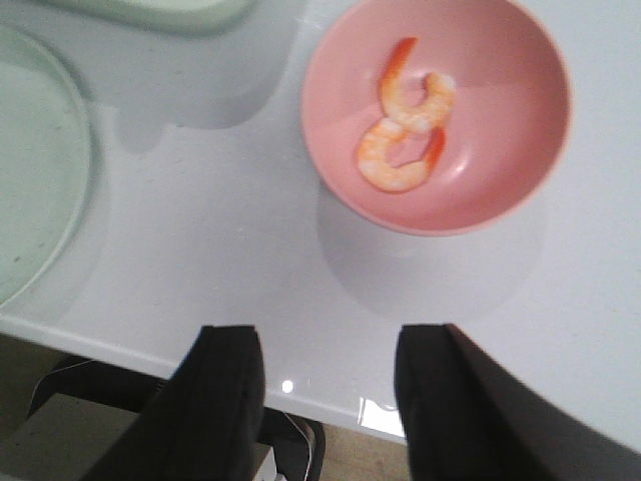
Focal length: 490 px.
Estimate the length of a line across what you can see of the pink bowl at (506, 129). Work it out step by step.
Actual size ≈ 13.3 cm
Edges: (302, 117), (568, 117)
Apparent size = 568 - 302 = 266 px
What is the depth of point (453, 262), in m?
0.298
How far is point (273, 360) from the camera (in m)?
0.291
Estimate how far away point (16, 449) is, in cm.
69.9
